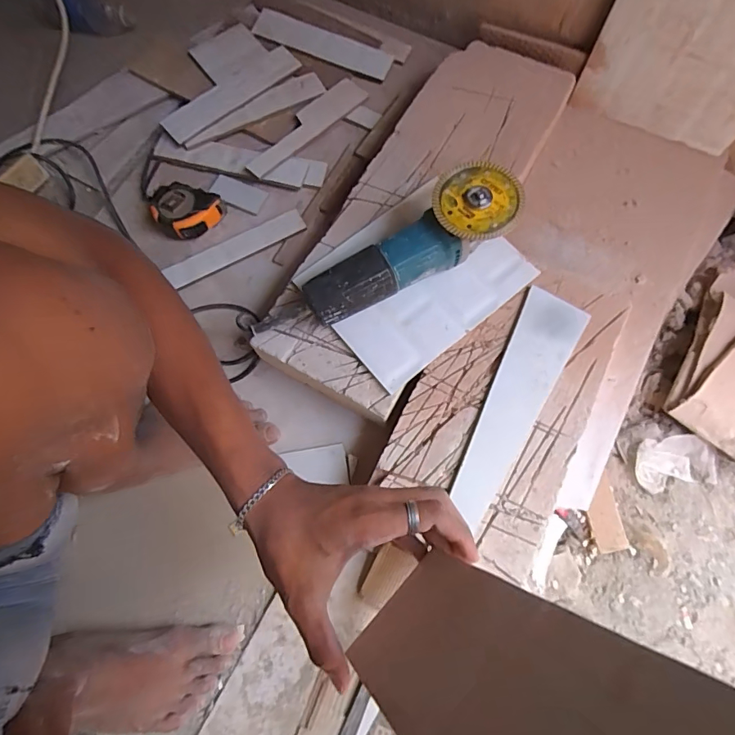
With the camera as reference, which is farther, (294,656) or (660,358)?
(660,358)

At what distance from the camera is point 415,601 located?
314 millimetres

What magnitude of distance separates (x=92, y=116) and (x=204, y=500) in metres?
0.652

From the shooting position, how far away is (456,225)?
1.664ft

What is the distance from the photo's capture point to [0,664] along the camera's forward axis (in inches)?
13.58

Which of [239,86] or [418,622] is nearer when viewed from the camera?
[418,622]

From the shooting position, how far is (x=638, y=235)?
0.682 m

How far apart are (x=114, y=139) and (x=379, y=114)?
437 mm

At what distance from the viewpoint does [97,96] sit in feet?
2.513

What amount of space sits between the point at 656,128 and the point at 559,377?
487 mm

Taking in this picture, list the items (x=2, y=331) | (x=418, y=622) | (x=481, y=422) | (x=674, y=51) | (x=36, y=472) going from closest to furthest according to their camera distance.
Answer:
(x=2, y=331) → (x=36, y=472) → (x=418, y=622) → (x=481, y=422) → (x=674, y=51)

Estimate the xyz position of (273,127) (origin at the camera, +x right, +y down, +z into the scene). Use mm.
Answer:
(-152, -389, 742)

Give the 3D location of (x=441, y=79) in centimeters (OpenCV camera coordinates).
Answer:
(11.1, -43.1, 68.7)

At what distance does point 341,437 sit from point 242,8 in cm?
76.9

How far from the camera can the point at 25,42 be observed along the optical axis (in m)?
0.906

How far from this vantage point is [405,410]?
0.541 metres

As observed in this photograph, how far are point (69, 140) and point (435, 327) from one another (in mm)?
673

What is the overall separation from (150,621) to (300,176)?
0.649 meters

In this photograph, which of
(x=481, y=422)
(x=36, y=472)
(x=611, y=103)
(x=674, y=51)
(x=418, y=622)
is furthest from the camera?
(x=611, y=103)

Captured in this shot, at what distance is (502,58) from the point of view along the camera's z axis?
0.700 metres

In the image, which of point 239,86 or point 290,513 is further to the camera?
point 239,86

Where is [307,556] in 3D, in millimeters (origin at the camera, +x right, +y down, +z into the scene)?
(-40, 126, 305)

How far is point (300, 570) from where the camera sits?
0.302m
